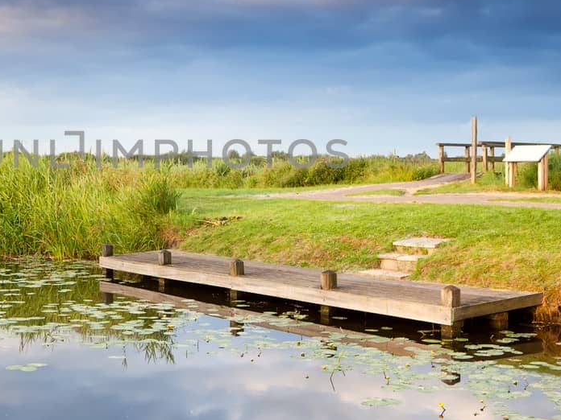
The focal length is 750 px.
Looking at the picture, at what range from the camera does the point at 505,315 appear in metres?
8.92

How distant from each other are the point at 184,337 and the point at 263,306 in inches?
80.9

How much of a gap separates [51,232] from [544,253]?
8455 mm

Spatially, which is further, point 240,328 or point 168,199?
point 168,199

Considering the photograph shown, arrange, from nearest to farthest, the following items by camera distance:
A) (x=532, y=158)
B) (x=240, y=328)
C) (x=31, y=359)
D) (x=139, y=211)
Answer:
(x=31, y=359) < (x=240, y=328) < (x=139, y=211) < (x=532, y=158)

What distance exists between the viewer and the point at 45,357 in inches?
286

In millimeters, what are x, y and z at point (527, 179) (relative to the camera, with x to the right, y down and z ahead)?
(6197, -819, 20513)

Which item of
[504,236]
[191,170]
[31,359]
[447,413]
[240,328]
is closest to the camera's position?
[447,413]

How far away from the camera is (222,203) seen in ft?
57.5

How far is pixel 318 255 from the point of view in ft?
38.1

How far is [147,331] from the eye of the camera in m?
8.54

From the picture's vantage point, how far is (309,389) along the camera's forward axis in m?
6.58

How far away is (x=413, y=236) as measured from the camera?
11636 mm

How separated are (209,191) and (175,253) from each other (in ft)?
38.9

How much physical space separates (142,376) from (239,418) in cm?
135

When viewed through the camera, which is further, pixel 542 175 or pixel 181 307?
pixel 542 175

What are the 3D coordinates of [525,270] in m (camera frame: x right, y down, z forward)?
(2.94, 0.72, 9.90)

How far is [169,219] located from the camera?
13.9 m

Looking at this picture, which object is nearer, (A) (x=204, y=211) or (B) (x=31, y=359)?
(B) (x=31, y=359)

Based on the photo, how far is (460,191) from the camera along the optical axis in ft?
61.9

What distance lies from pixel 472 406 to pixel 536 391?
73 cm

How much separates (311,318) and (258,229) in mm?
3771

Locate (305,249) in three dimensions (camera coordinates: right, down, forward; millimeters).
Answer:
(343, 604, 11869)
